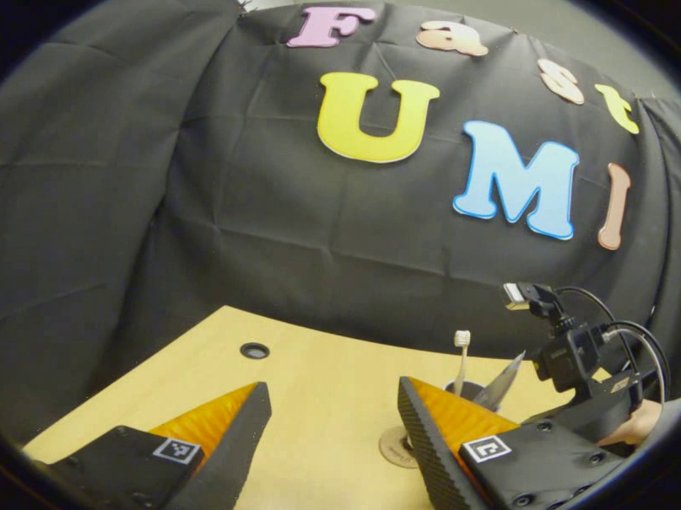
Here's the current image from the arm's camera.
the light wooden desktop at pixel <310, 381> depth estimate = 46.6 centimetres
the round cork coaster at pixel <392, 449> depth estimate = 30.2 centimetres
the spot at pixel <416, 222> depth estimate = 75.4 centimetres
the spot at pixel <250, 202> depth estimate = 79.4 centimetres
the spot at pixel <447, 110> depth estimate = 69.7 centimetres
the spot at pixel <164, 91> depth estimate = 64.2 centimetres
